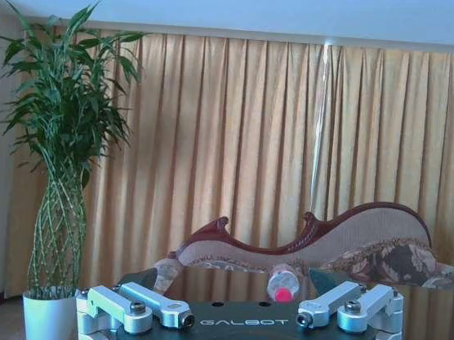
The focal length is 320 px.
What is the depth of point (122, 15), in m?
2.321
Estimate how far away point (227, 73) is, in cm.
267.4
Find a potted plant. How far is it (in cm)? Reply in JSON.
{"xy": [68, 116], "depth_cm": 188.5}
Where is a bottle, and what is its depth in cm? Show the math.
Pixel: (284, 283)
Edges: (269, 282), (299, 282)
Apparent span = 299 - 269 = 30 px
True span ≈ 6.5 cm
Distance from the camera = focal length * true span / apparent span = 320 * 6.5 / 30 = 69.3 cm
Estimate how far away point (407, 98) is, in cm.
266.2
